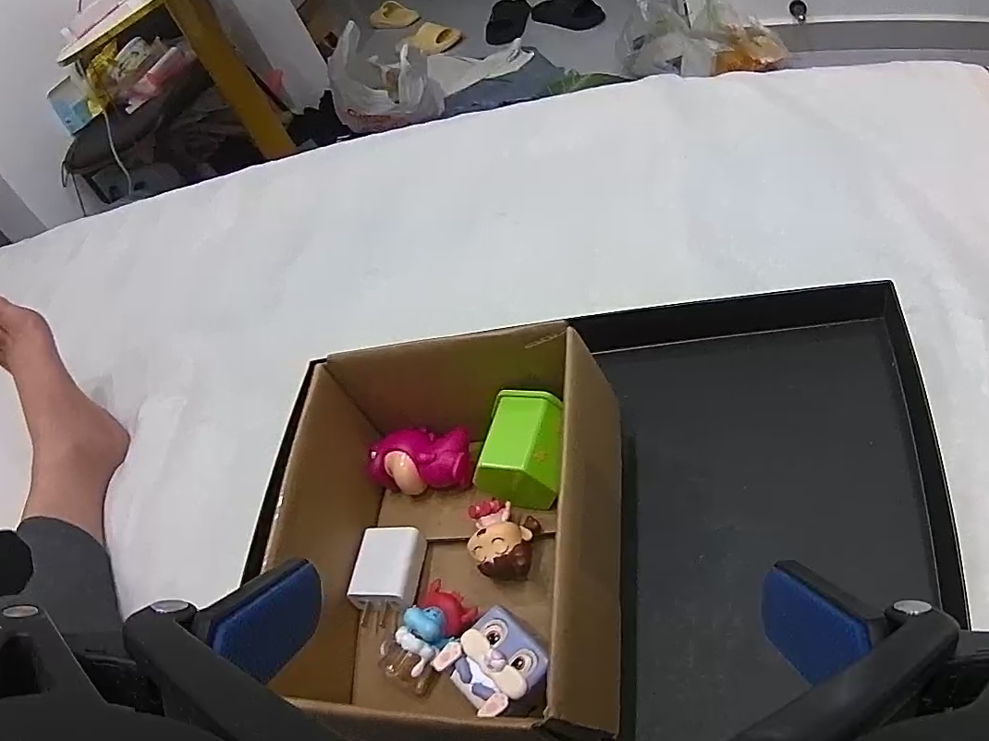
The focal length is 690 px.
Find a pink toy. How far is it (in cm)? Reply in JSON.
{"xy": [414, 458], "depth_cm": 40.6}
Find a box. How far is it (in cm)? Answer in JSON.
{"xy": [429, 383], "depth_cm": 39.7}
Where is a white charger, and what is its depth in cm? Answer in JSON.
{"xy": [388, 563], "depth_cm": 38.0}
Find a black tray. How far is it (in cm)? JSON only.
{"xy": [778, 433], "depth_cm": 38.9}
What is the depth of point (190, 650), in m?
0.074
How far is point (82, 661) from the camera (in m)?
0.073
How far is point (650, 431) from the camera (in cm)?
41.8
